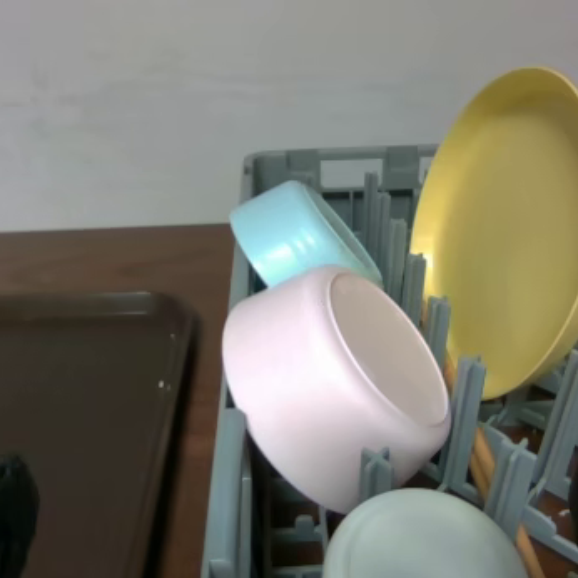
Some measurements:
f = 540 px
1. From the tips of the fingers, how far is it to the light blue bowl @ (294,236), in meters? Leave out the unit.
0.232
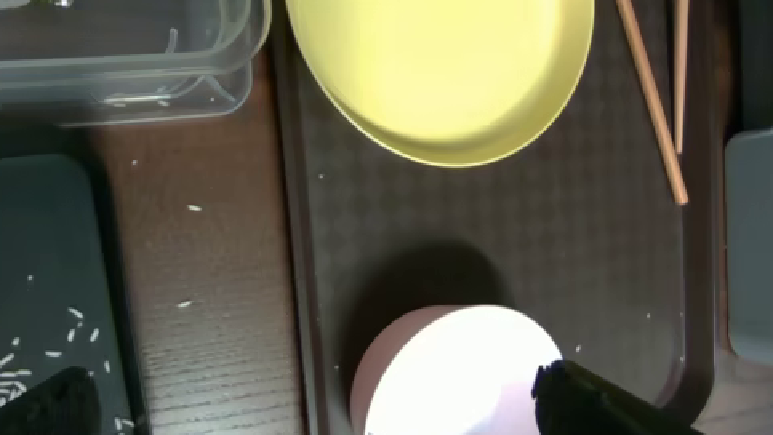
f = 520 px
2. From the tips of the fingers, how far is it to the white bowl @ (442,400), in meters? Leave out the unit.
0.218
